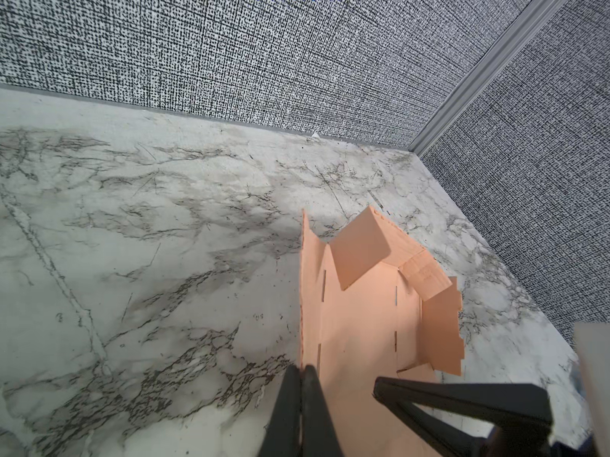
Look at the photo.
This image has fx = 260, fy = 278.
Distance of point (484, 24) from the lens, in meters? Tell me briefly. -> The z-distance from the camera to point (484, 24) is 0.530 meters.
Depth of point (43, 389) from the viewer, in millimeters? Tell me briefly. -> Point (43, 389) sits 147 millimeters from the camera.
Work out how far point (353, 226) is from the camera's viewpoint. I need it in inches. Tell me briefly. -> The distance between the lens and point (353, 226) is 6.5 inches.
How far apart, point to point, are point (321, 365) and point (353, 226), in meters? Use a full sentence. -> Point (353, 226) lies at a distance from point (321, 365) of about 0.083 meters.
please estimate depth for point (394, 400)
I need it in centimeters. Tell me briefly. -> The camera sees point (394, 400) at a depth of 15.1 centimeters.
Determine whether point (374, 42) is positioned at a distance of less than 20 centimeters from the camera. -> no
